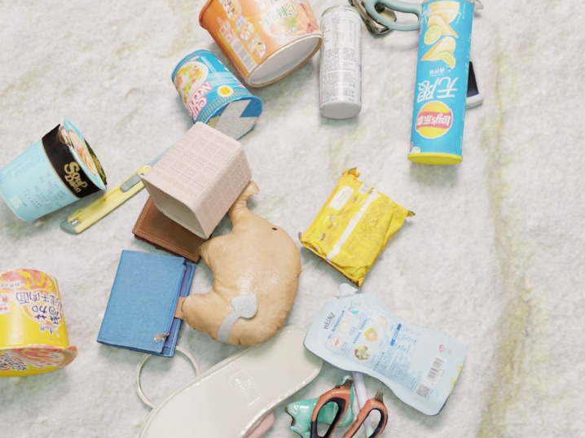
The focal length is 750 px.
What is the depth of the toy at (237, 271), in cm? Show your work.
Edges: (255, 182), (197, 330)
Real span ≈ 20.6 cm
Span in pixels = √((255 - 197)² + (330 - 182)²) = 159 px
Distance from the camera = focal length · real span / span in pixels = 750 · 20.6 / 159 = 97.2 cm
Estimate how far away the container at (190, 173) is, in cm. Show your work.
Edges: (228, 135), (168, 217)
Real span ≈ 13.0 cm
Span in pixels = √((228 - 168)² + (217 - 135)²) = 102 px
Distance from the camera = focal length · real span / span in pixels = 750 · 13.0 / 102 = 95.6 cm
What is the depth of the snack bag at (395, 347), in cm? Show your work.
Edges: (318, 312), (454, 384)
Real span ≈ 19.5 cm
Span in pixels = √((454 - 318)² + (384 - 312)²) = 154 px
Distance from the camera = focal length · real span / span in pixels = 750 · 19.5 / 154 = 95.0 cm
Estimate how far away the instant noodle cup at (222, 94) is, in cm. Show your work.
Edges: (178, 62), (249, 131)
Real span ≈ 13.5 cm
Span in pixels = √((249 - 178)² + (131 - 62)²) = 99 px
Distance from the camera = focal length · real span / span in pixels = 750 · 13.5 / 99 = 102.3 cm
